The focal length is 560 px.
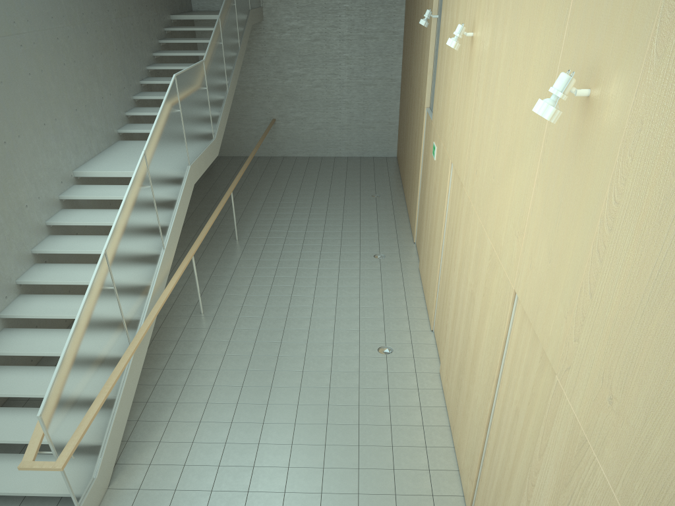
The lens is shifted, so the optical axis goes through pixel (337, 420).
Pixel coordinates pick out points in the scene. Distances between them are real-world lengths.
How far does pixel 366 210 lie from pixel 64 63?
5528mm

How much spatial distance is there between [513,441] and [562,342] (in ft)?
3.34

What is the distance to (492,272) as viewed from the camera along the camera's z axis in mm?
3965

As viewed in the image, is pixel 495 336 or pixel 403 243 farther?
pixel 403 243

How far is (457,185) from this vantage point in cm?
562

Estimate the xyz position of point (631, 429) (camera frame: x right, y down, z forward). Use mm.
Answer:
(1020, 30, 1946)

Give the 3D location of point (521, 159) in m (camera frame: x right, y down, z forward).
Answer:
(1.09, -1.54, 3.31)

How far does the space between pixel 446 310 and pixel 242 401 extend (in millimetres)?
2437

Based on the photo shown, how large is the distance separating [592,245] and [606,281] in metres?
0.22

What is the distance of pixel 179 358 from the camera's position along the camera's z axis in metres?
6.67

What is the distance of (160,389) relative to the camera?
615 centimetres

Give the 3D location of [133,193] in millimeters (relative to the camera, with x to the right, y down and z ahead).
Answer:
(-1992, -2219, 5467)

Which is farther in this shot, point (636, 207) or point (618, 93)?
point (618, 93)

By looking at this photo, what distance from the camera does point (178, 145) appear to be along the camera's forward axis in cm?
683

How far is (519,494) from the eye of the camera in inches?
131

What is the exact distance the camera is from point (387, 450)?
534cm

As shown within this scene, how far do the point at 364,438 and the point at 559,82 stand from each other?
360cm

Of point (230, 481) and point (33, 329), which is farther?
point (33, 329)

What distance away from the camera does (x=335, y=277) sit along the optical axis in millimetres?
8454

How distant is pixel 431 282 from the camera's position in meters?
7.20

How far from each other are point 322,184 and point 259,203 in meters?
1.84

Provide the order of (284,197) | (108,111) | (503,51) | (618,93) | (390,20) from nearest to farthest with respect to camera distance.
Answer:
1. (618,93)
2. (503,51)
3. (108,111)
4. (284,197)
5. (390,20)

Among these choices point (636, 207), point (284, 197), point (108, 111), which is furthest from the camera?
point (284, 197)
